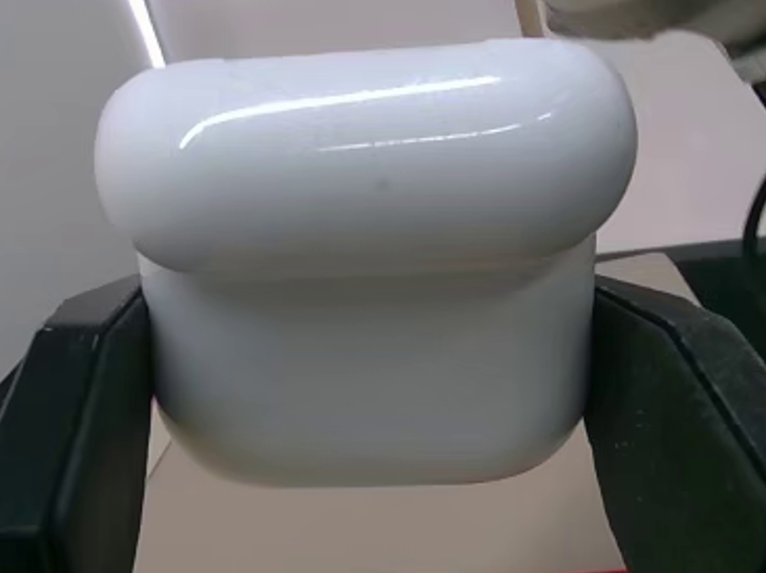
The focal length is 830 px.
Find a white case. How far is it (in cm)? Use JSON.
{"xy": [367, 258], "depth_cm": 7.8}
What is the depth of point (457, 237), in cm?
7.6
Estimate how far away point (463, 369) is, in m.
0.09
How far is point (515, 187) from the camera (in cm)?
7.3
